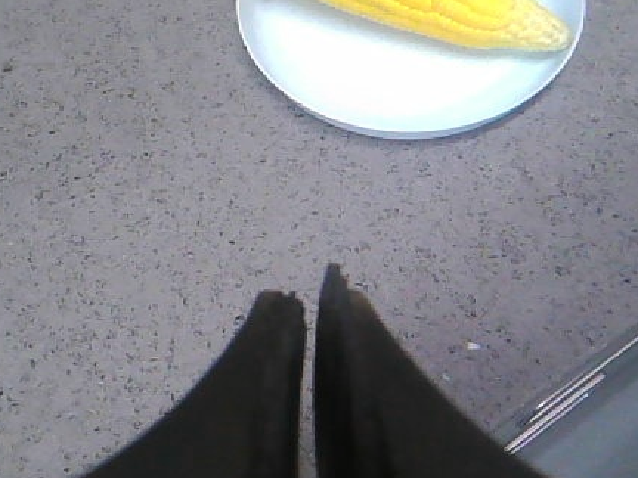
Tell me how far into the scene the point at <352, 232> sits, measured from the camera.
33.8 cm
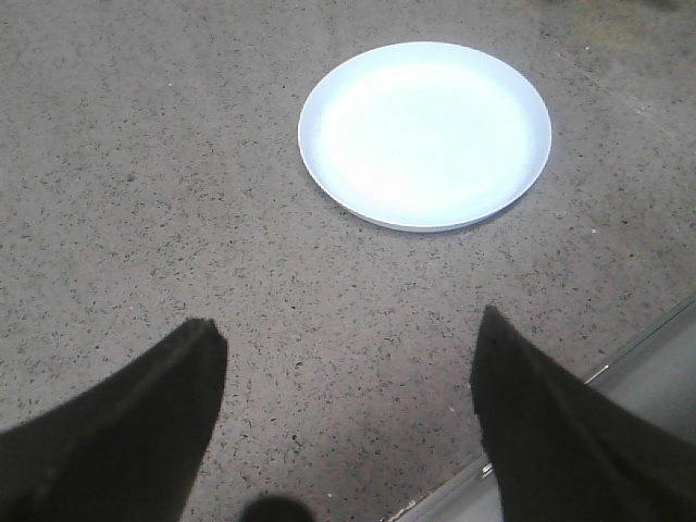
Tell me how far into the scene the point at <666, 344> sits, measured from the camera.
31.2 cm
